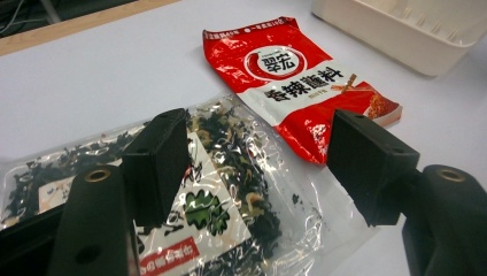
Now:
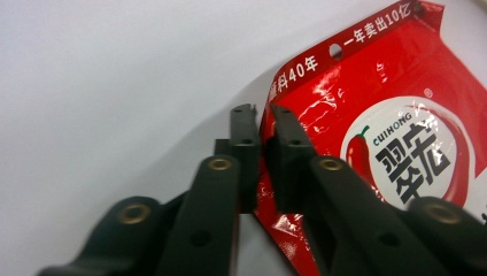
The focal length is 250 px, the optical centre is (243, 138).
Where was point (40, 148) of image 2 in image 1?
[150, 57]
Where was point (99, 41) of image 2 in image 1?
[169, 35]
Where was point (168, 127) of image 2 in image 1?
[190, 54]
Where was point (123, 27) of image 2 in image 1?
[177, 31]
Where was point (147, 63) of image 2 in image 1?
[184, 40]
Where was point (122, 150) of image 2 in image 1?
[174, 58]
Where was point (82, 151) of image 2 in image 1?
[162, 58]
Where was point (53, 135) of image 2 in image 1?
[154, 54]
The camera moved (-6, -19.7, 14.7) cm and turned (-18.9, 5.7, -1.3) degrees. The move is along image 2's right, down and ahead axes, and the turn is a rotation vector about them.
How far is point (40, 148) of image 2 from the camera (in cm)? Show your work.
Same point in image 1: (150, 57)
Lens distortion: small
Without the rotation = (150, 57) rotated by (18.9, -5.7, 1.3) degrees = (102, -60)
Shift in y = -60 - 148 = -208 px
Pixels from centre = -60 - 138 = -198 px
Depth = (focal length * move down - pixels from centre * move ahead) / shift = (250 * (-19.7) - (-198) * 14.7) / (-208) = (-4925 - (-2910.6)) / (-208) = -2014.4 / (-208) = 9.7 cm
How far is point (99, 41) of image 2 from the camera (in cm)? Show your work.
Same point in image 1: (169, 35)
Lens distortion: small
Without the rotation = (169, 35) rotated by (18.9, -5.7, 1.3) degrees = (123, -92)
Shift in y = -92 - 41 = -133 px
Pixels from centre = -92 - 138 = -230 px
Depth = (focal length * move down - pixels from centre * move ahead) / shift = (250 * (-19.7) - (-230) * 14.7) / (-133) = (-4925 - (-3381)) / (-133) = -1544 / (-133) = 11.6 cm
